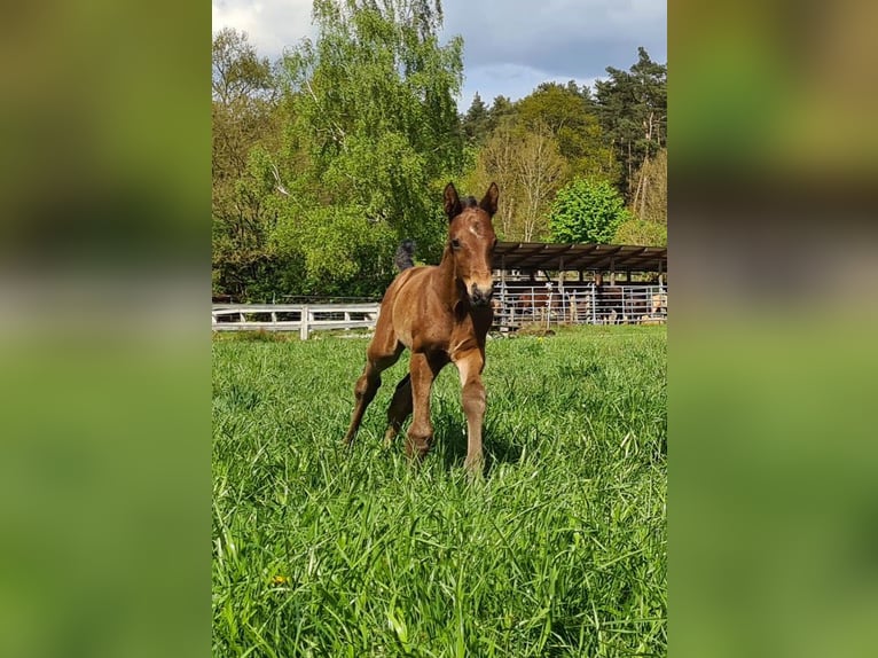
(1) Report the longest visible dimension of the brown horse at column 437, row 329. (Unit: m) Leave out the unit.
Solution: 1.15
